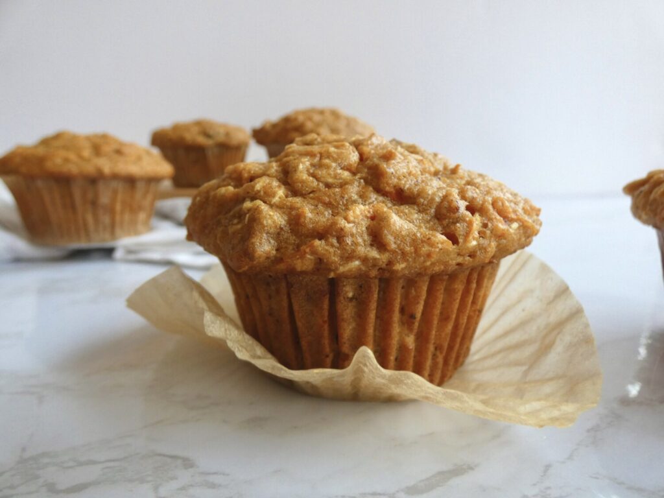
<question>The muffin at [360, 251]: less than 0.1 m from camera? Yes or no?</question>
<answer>No.</answer>
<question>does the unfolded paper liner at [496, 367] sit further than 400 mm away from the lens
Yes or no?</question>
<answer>No.</answer>
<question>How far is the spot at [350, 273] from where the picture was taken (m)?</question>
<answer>0.199 m.</answer>
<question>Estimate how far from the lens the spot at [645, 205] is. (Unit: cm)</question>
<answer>24.0 cm.</answer>
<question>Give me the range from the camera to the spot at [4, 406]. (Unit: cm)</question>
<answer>21.1 cm.</answer>
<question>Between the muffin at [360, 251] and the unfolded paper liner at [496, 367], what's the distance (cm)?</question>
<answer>5.4 cm.</answer>
